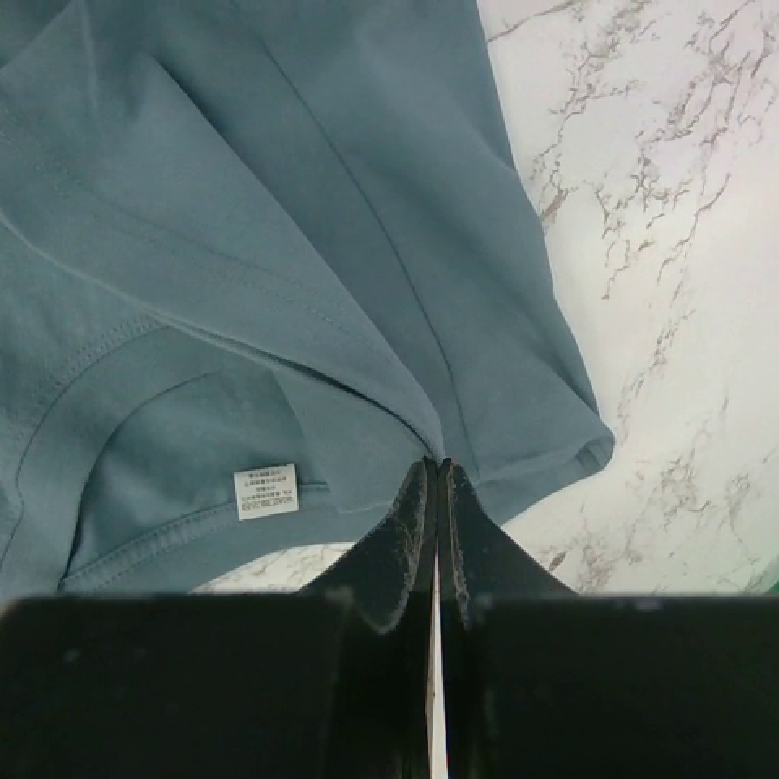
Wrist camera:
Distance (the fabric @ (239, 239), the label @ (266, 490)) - 10 cm
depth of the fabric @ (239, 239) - 24 cm
